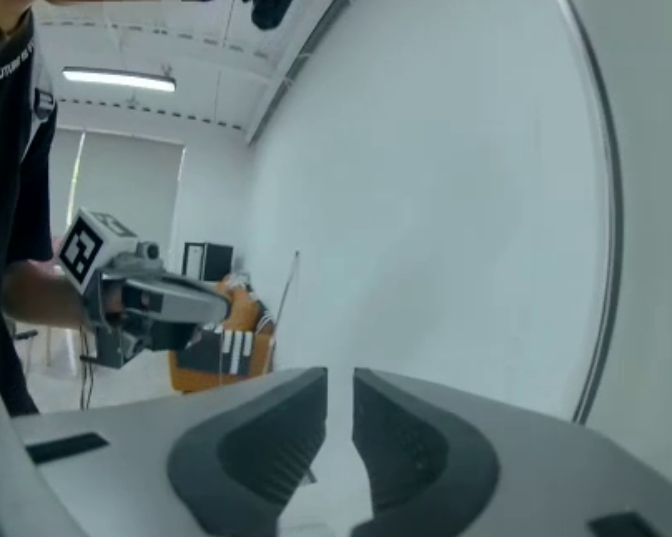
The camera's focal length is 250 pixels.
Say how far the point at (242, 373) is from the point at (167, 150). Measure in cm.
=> Somewhere around 351.6 centimetres.
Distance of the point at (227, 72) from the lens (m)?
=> The depth is 1.959 metres.
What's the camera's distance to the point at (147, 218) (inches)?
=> 125.3 inches, roughly.
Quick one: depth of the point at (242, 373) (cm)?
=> It's 153.6 centimetres away.
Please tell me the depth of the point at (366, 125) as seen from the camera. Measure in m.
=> It's 0.857 metres away.
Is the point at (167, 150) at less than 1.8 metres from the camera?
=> No.
